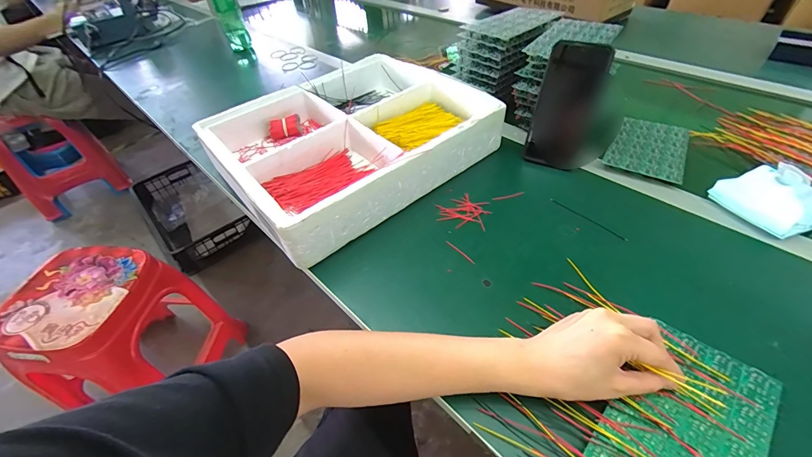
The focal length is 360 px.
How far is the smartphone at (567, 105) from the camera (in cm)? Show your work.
Opposite edges: (596, 43), (563, 170)
True size parallel to the image plane: about 19.0 cm
Apparent size = sqrt((596 - 563)^2 + (170 - 43)^2) = 131 px
Distance = focal length * true size / apparent size = 360 * 19.0 / 131 = 52.2 cm
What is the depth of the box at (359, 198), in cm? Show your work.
Opposite edges: (268, 236), (493, 96)
True size parallel to the image plane: about 42.7 cm
Apparent size = sqrt((493 - 268)^2 + (236 - 96)^2) = 265 px
Distance = focal length * true size / apparent size = 360 * 42.7 / 265 = 58.0 cm
